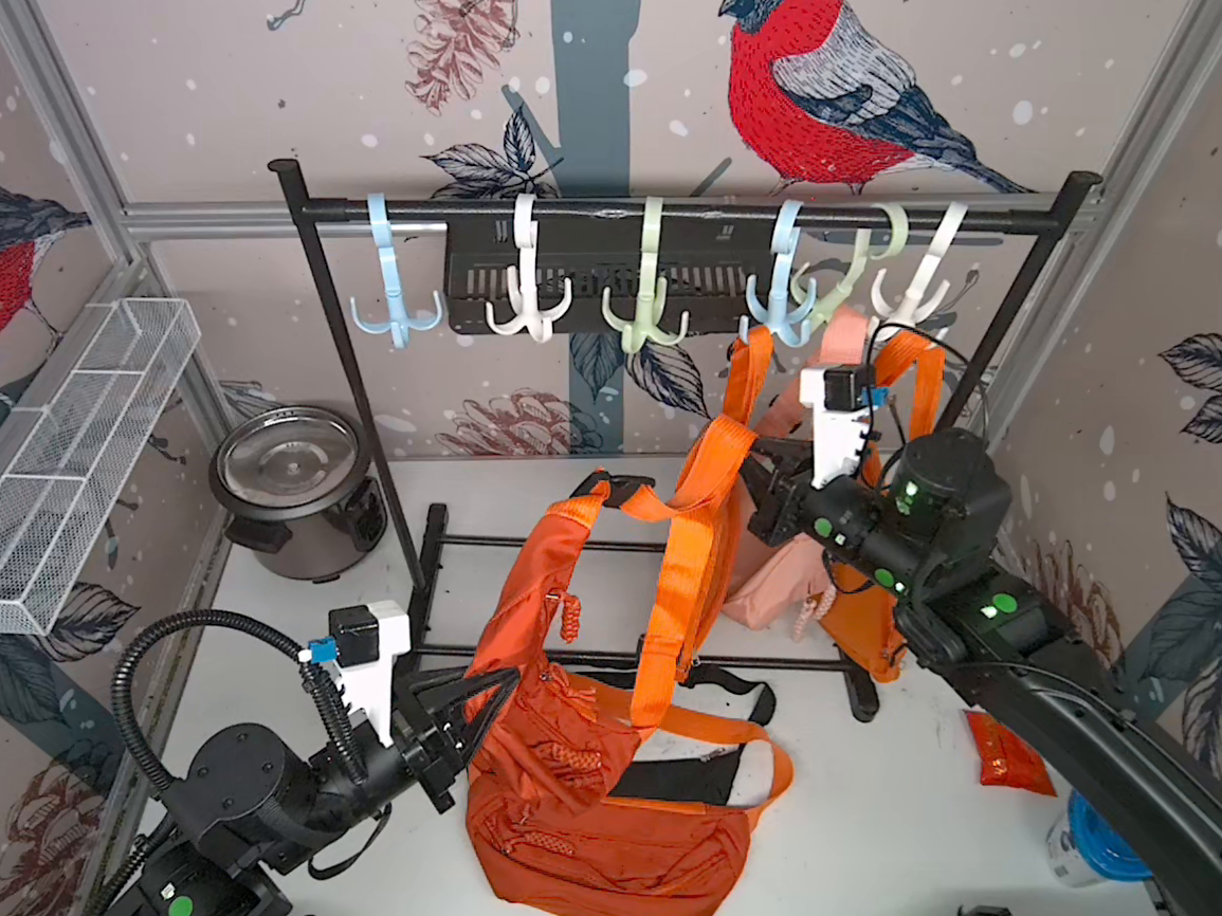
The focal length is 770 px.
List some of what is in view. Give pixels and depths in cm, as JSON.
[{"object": "steel rice cooker", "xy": [297, 489], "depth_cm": 98.4}, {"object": "black clothes rack", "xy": [987, 201], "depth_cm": 93.6}]
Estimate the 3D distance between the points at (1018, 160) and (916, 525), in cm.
65.2
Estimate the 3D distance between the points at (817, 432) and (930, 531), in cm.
11.5
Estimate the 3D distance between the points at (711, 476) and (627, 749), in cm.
26.4
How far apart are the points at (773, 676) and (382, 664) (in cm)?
64.0
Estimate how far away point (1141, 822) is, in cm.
44.2
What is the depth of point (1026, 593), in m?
0.521
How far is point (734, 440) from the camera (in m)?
0.643
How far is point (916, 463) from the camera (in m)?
0.511
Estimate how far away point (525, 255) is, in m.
0.661
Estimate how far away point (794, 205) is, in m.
0.613
